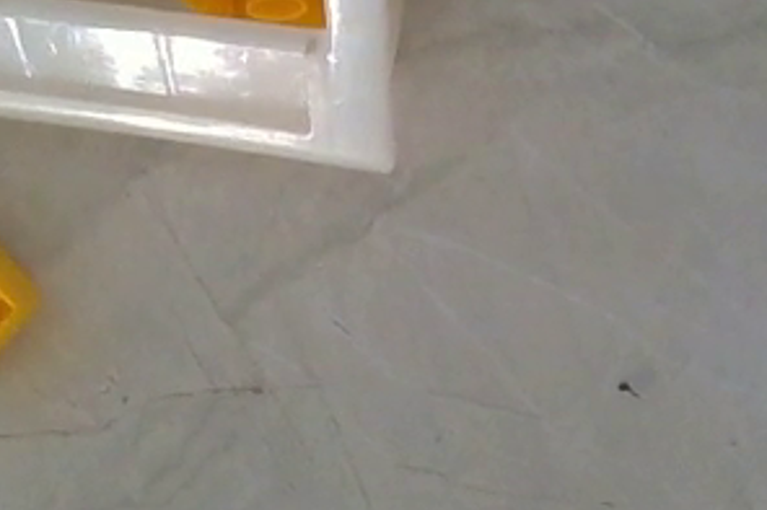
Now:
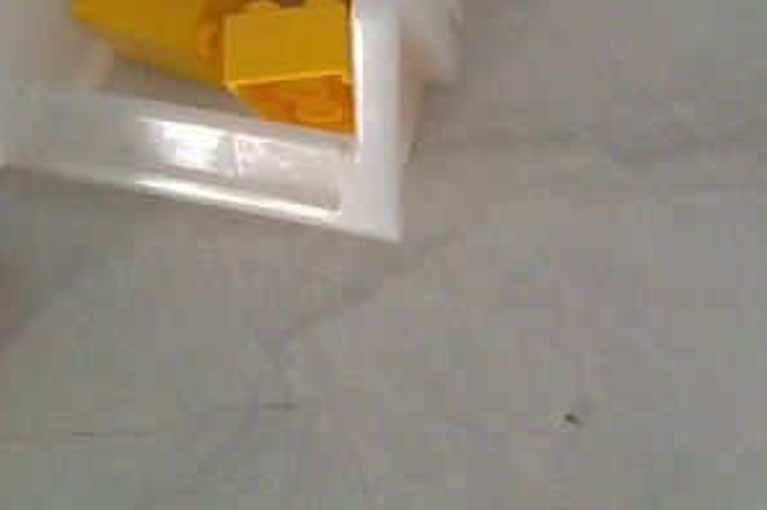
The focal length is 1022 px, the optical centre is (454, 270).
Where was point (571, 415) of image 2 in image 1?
[624, 384]
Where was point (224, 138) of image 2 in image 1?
[149, 43]
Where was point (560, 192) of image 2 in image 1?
[596, 97]
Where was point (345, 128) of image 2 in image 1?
[313, 21]
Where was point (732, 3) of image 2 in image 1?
out of view
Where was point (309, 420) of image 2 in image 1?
[287, 407]
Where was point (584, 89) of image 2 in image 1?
out of view
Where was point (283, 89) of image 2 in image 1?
out of view
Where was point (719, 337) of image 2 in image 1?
out of view
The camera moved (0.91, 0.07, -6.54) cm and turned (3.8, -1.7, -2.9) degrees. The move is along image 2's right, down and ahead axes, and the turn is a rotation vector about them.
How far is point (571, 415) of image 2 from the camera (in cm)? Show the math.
In image 1: (624, 384)
Lens distortion: small
Without the rotation = (624, 384) rotated by (-3.8, 1.7, 2.9) degrees = (649, 463)
Parallax in x = 649 - 571 = 78 px
Pixels from centre = 649 - 454 = 195 px
Depth = (focal length * move right - pixels from centre * move ahead) / parallax = (1022 * 0.91 - 195 * (-6.54)) / 78 = (930.02 - (-1275.3)) / 78 = 2205.32 / 78 = 28.3 cm
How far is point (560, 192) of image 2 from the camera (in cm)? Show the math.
In image 1: (596, 97)
Lens distortion: small
Without the rotation = (596, 97) rotated by (-3.8, 1.7, 2.9) degrees = (633, 173)
Parallax in x = 633 - 560 = 73 px
Pixels from centre = 633 - 454 = 179 px
Depth = (focal length * move right - pixels from centre * move ahead) / parallax = (1022 * 0.91 - 179 * (-6.54)) / 73 = (930.02 - (-1170.66)) / 73 = 2100.68 / 73 = 28.8 cm
